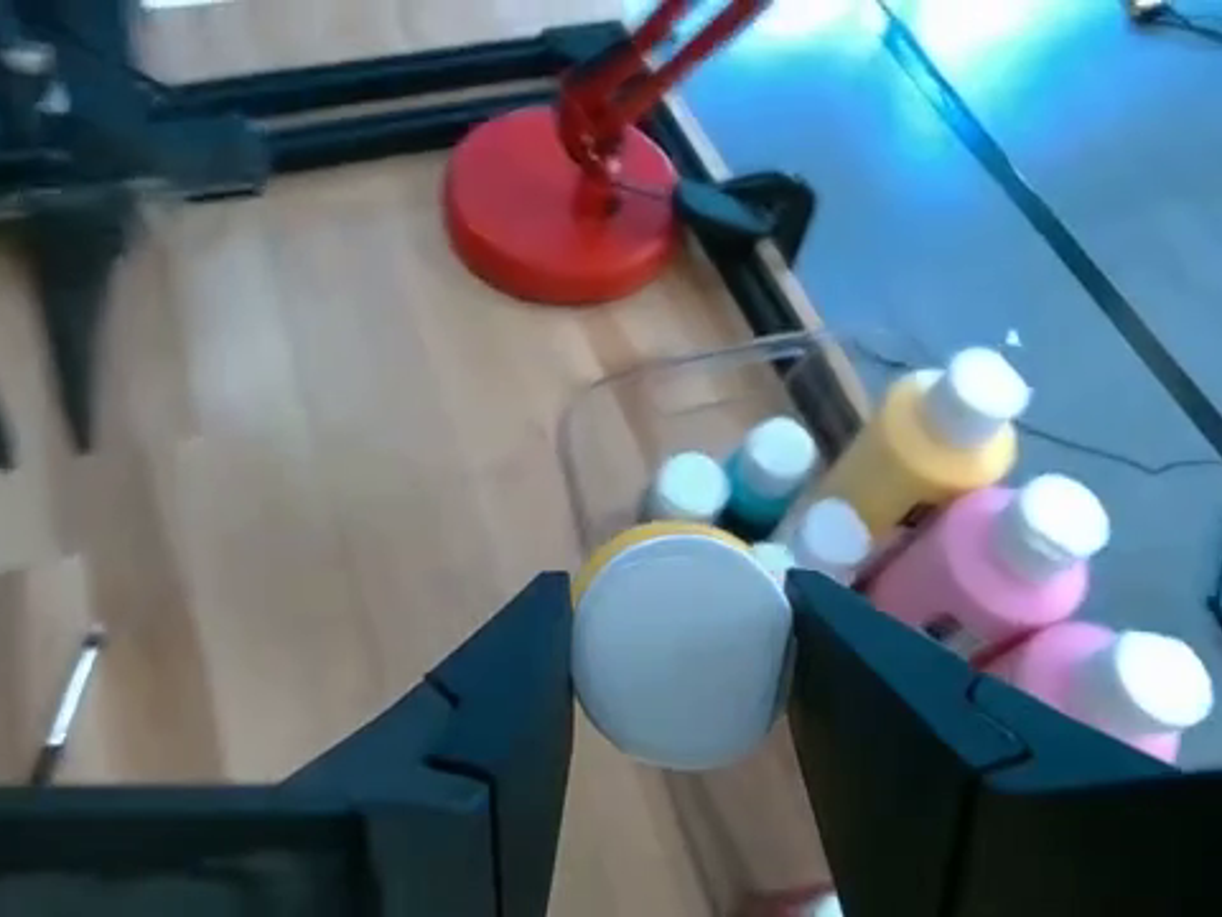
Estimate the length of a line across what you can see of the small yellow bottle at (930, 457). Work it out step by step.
Actual size ≈ 4.5 cm
Opposite edges: (893, 385), (952, 498)
Size in pixels = √((952 − 893)² + (498 − 385)²) = 127 px
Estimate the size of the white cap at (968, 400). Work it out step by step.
Actual size ≈ 3.3 cm
Opposite edges: (931, 432), (1010, 364)
Size in pixels = √((1010 − 931)² + (432 − 364)²) = 104 px
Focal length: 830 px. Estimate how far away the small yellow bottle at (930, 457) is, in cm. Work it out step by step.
Depth = focal length × actual size ÷ size in pixels = 830 × 4.5 ÷ 127 = 29.4 cm
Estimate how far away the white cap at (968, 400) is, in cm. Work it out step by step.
Depth = focal length × actual size ÷ size in pixels = 830 × 3.3 ÷ 104 = 26.3 cm
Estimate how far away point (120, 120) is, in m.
0.24
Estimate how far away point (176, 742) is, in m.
0.34
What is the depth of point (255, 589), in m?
0.38
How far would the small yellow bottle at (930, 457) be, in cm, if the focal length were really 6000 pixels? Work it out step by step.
Depth = focal length × actual size ÷ size in pixels = 6000 × 4.5 ÷ 127 = 212.6 cm
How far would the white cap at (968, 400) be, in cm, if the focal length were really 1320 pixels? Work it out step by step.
Depth = focal length × actual size ÷ size in pixels = 1320 × 3.3 ÷ 104 = 41.9 cm
